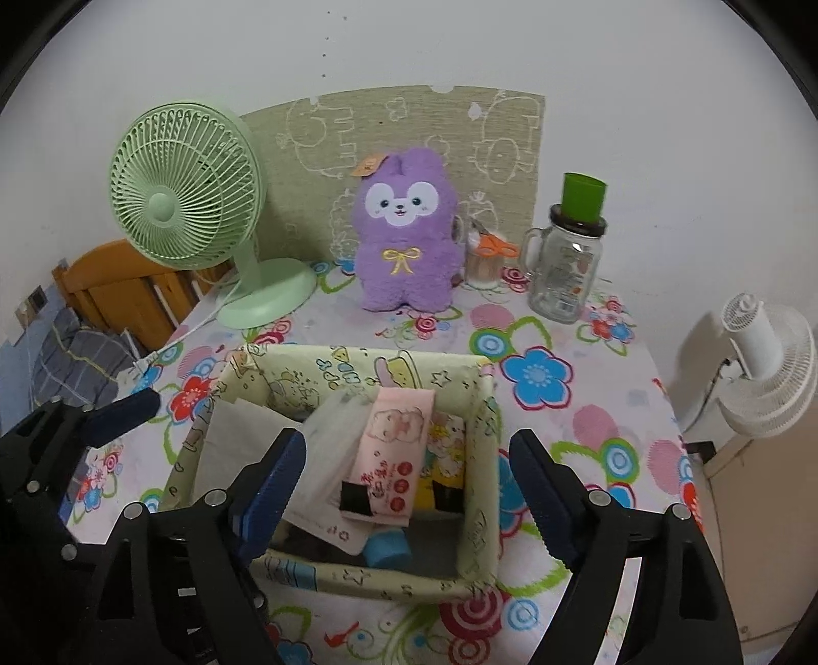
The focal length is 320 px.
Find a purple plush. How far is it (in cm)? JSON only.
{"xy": [404, 246], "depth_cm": 36.4}
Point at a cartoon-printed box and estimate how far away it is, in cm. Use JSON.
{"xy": [480, 409], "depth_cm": 19.2}
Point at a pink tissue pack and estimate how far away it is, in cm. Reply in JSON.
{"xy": [399, 450], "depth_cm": 18.0}
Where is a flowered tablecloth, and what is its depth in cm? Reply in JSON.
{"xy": [562, 409], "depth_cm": 28.9}
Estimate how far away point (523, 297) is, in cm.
42.6
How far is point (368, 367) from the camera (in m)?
0.228
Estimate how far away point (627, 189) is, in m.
0.352
